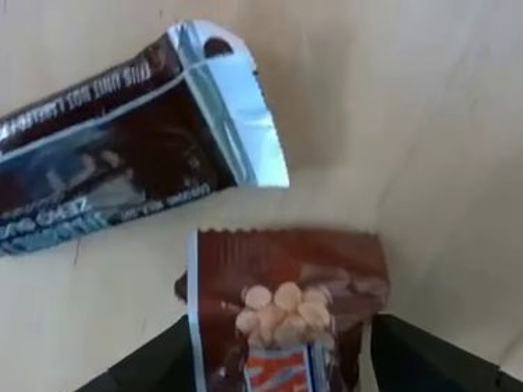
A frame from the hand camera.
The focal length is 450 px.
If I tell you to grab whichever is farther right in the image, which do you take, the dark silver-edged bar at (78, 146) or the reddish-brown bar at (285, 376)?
The reddish-brown bar

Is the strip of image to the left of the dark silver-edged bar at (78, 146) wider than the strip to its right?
No

